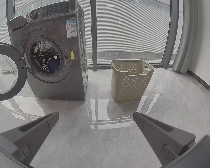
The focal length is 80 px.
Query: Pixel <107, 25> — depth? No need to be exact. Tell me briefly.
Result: The depth is 97 centimeters.
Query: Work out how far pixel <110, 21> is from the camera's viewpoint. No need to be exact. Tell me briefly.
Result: The camera is 94 centimeters from pixel <110, 21>.
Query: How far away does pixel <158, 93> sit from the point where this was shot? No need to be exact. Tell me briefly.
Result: It's about 92 centimeters away.
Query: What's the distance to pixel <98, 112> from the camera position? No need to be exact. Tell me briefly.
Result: 71 centimeters or so.
